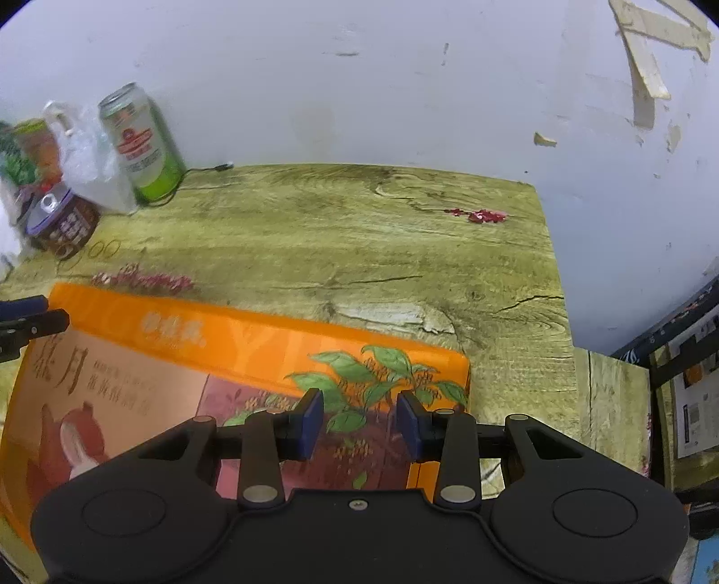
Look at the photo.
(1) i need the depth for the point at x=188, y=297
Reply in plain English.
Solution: The range from the camera to the point at x=188, y=297 is 29.5 cm.
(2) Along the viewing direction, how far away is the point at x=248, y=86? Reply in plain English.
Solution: The point at x=248, y=86 is at a depth of 29.1 cm.
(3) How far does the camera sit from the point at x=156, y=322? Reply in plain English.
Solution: The point at x=156, y=322 sits 21.2 cm from the camera.
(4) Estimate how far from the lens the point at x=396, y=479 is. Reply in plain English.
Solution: The point at x=396, y=479 appears at a camera distance of 15.8 cm.
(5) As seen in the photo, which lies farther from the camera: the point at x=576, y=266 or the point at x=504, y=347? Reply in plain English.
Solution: In terms of distance to the camera, between the point at x=576, y=266 and the point at x=504, y=347 the larger belongs to the point at x=576, y=266.
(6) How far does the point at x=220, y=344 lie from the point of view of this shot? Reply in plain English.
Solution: Along the camera's viewing axis, the point at x=220, y=344 is 20.3 cm out.
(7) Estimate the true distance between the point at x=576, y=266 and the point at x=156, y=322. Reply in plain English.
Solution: The distance separating the point at x=576, y=266 and the point at x=156, y=322 is roughly 55.5 cm.
